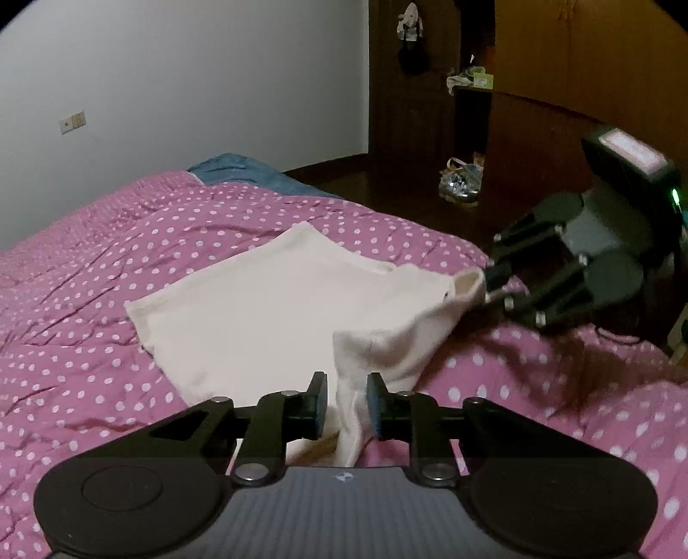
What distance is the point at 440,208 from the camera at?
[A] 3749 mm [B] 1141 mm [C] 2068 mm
[C]
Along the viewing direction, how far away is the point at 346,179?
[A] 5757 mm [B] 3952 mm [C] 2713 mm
[C]
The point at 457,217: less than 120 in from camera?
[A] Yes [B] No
[A]
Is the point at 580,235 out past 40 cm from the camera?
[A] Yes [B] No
[B]
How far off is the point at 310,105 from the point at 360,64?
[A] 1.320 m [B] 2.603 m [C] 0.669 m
[C]
